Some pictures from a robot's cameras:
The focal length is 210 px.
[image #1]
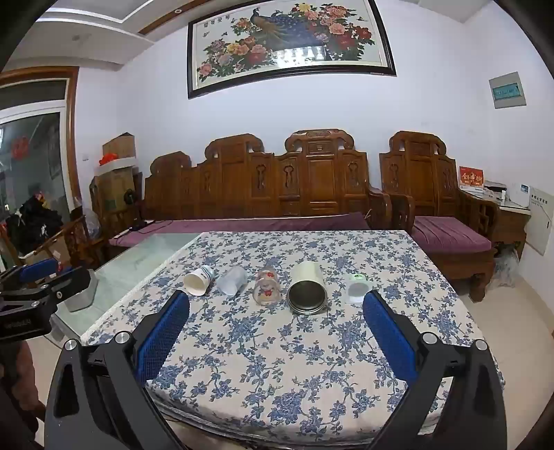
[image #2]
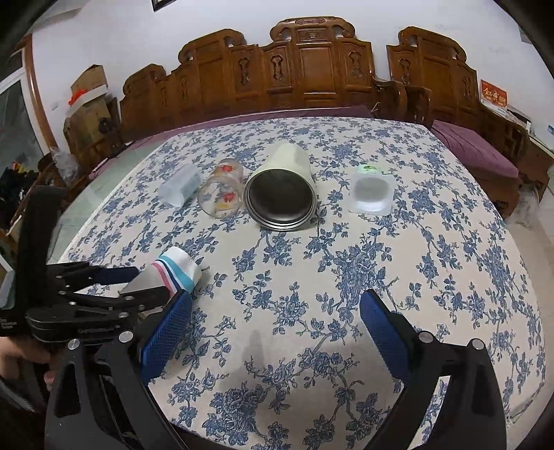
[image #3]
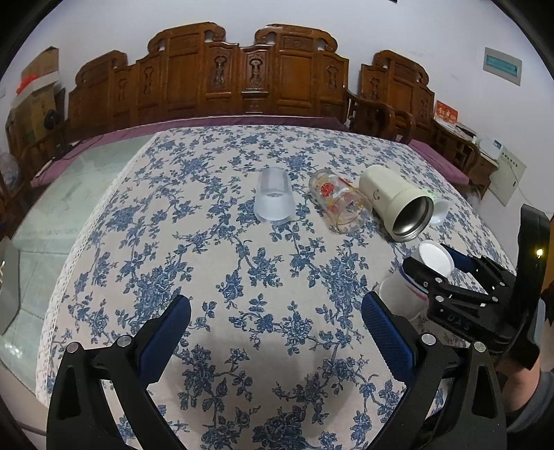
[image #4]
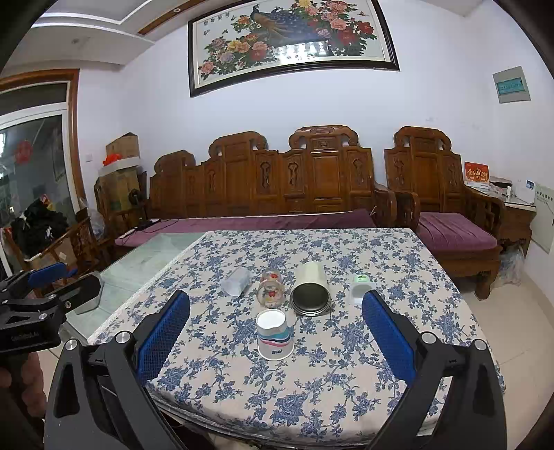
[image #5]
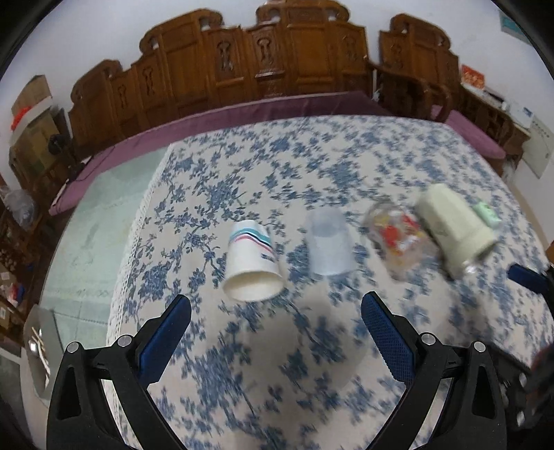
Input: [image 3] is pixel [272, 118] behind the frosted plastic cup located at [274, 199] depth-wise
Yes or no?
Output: yes
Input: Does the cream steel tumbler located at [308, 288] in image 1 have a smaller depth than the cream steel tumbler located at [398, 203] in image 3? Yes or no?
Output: no
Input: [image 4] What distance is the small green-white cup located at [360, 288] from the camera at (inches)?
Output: 18.2 inches
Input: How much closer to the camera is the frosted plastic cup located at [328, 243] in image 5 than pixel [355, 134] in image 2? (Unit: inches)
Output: 10.0 inches
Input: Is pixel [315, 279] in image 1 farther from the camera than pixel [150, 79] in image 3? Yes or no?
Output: no
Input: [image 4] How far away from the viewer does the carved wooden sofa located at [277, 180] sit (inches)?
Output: 64.0 inches
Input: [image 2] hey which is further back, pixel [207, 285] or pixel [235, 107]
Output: pixel [235, 107]
